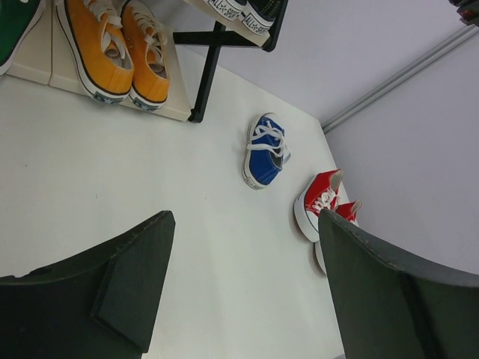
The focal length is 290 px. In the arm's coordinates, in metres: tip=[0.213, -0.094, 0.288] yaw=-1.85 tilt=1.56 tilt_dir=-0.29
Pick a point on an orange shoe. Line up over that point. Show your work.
Orange shoe: pixel (90, 22)
Where the gripper would land: (81, 319)
Error right in the image ≈ -0.139 m, ignoring height (the point only appears right of the landing spot because of the viewpoint)
Error up in the image ≈ 0.358 m
Image right, in the arm's axes = (cos(yaw), sin(yaw)) = (cos(-1.85), sin(-1.85)) = (-0.276, -0.961)
Image up, in the arm's axes = (-sin(yaw), cos(yaw)) = (0.961, -0.276)
Move = error right · image right + error up · image up = -0.139 · (-0.276, -0.961) + 0.358 · (0.961, -0.276) = (0.382, 0.035) m
Goal = tip + move = (0.213, -0.094) + (0.382, 0.035) = (0.595, -0.059) m
Length of the move = √(0.382² + 0.035²) = 0.384 m
Lined up before moving (within 0.02 m)? 0.384 ≥ 0.02, so no
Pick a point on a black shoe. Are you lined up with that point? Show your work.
Black shoe: pixel (258, 15)
Where the gripper would land: (81, 319)
Error right in the image ≈ 0.027 m
Error up in the image ≈ 0.313 m
Image right, in the arm's axes = (cos(yaw), sin(yaw)) = (cos(-1.85), sin(-1.85)) = (-0.276, -0.961)
Image up, in the arm's axes = (-sin(yaw), cos(yaw)) = (0.961, -0.276)
Move = error right · image right + error up · image up = 0.027 · (-0.276, -0.961) + 0.313 · (0.961, -0.276) = (0.293, -0.112) m
Goal = tip + move = (0.213, -0.094) + (0.293, -0.112) = (0.506, -0.206) m
Length of the move = √(0.293² + (-0.112)²) = 0.314 m
Lined up (within 0.02 m)? 0.314 ≥ 0.02, so no
